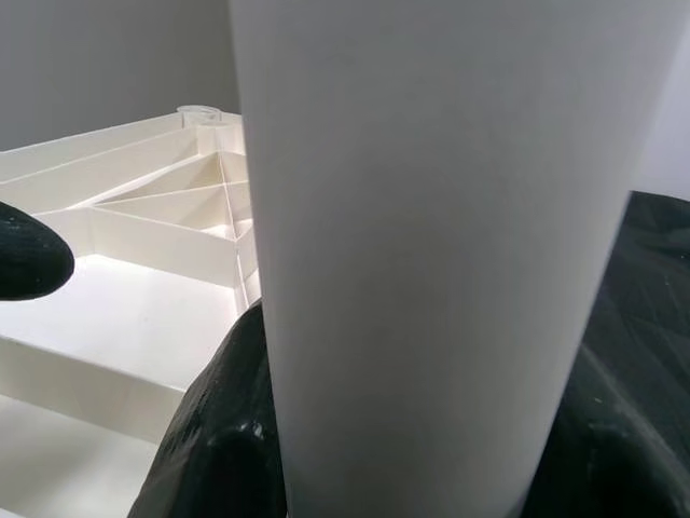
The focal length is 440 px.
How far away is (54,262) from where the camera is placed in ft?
0.327

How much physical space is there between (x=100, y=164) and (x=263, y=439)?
358 millimetres

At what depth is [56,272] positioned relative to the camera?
10.0 centimetres

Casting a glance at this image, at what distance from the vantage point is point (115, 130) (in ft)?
1.292

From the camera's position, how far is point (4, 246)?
91 millimetres

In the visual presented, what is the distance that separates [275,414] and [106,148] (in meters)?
0.386

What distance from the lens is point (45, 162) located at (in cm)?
32.0

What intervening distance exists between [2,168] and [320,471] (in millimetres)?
337

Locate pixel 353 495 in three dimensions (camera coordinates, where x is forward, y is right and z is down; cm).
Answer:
(5.7, 0.1, 3.2)

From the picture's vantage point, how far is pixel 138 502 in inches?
2.21

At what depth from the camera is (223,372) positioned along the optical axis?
0.061 metres

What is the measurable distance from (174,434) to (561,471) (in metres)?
0.051

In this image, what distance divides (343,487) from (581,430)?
0.031 meters

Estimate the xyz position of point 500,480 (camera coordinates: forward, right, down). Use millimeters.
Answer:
(55, 20, 29)

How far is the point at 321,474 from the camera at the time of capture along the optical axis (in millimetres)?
57

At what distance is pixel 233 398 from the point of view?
57 millimetres

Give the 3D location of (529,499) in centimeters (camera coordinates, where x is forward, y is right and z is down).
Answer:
(5.9, 2.5, 3.3)
